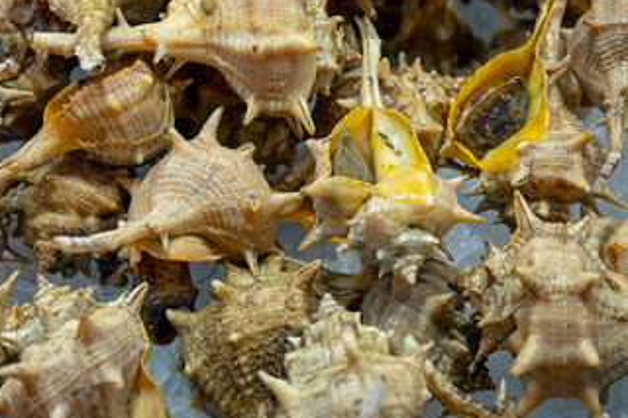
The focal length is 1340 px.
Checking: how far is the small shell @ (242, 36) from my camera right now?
The small shell @ (242, 36) sits about 12.1 inches away.

